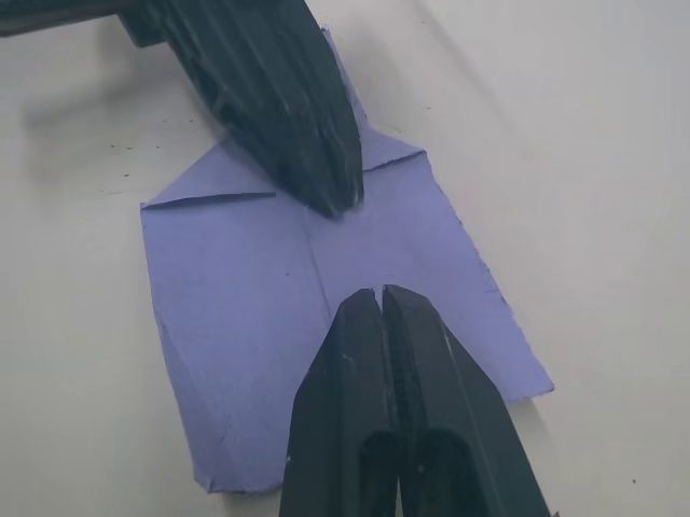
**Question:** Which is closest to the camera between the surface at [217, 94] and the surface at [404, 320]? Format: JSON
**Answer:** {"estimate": "surface at [404, 320]"}

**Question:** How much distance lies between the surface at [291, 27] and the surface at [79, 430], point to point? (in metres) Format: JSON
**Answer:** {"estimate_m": 0.107}

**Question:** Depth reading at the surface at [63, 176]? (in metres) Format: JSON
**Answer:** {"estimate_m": 0.125}

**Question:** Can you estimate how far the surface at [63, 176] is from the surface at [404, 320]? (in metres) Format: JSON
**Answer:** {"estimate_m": 0.113}

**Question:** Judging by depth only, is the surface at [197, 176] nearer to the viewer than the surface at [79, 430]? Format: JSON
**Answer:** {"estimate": false}

